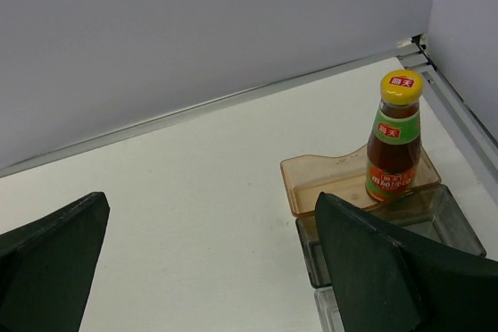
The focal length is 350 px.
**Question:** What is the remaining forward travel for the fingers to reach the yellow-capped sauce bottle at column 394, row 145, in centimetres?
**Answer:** Approximately 14.3 centimetres

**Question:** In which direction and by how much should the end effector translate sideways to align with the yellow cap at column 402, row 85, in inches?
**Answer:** Right: 6.4 inches

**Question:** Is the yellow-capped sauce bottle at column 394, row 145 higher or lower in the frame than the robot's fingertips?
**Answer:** Higher

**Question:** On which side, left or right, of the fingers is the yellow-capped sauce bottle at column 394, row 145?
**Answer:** Right

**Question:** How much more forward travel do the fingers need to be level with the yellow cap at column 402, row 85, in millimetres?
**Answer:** Approximately 154 millimetres

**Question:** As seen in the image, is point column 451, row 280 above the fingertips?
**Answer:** No

